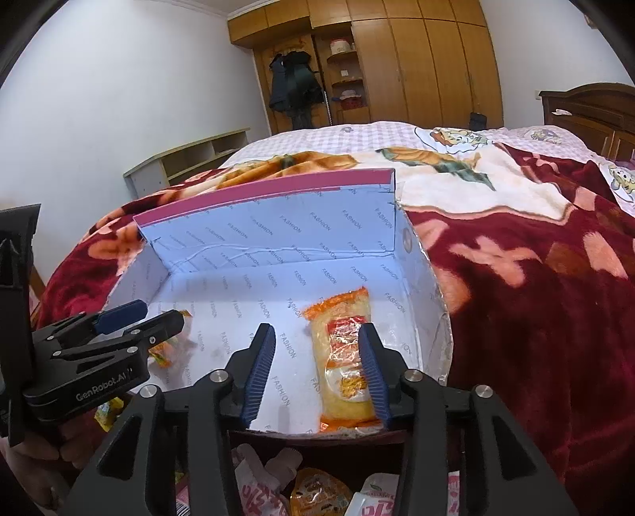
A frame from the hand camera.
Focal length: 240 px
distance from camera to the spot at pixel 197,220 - 21.8 centimeters
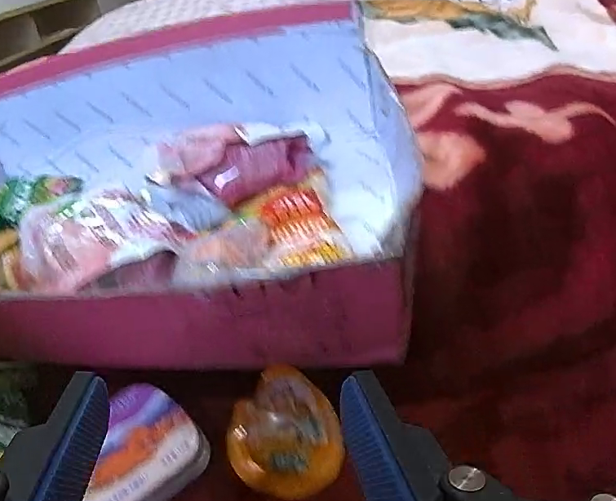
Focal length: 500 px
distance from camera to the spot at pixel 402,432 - 9.2 centimeters
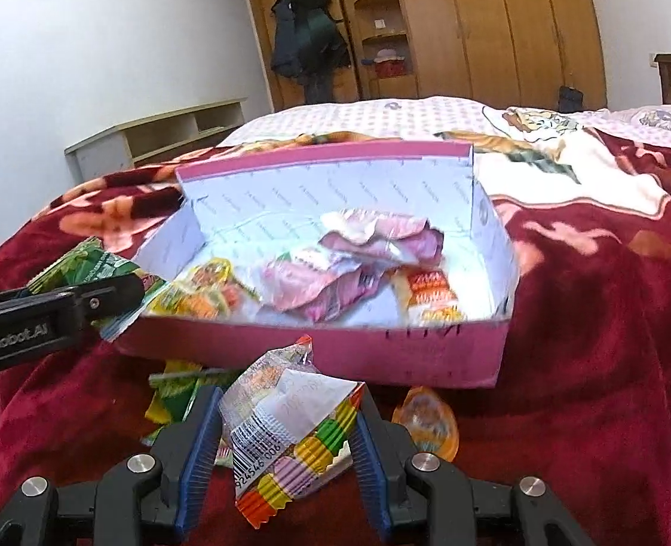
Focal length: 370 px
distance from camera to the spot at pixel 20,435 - 18.1 centimeters
